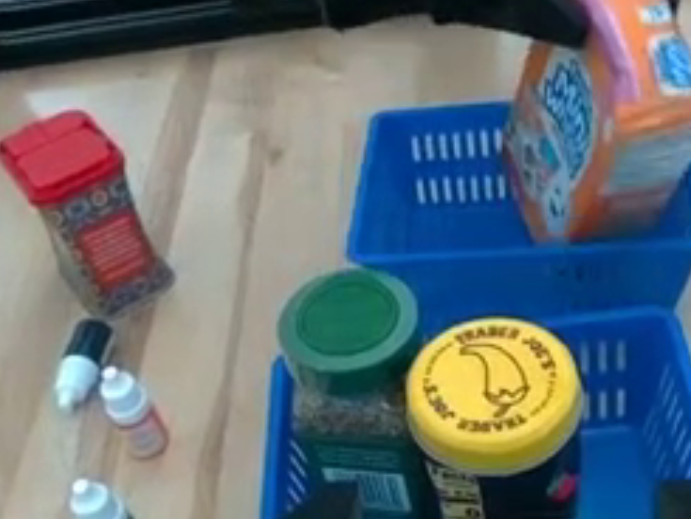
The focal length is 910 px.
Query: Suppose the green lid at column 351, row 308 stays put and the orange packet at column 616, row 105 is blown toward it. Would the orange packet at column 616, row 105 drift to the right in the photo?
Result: no
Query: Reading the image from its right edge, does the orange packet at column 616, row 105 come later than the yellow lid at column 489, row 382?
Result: no
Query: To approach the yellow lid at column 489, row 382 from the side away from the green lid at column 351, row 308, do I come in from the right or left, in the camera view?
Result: right
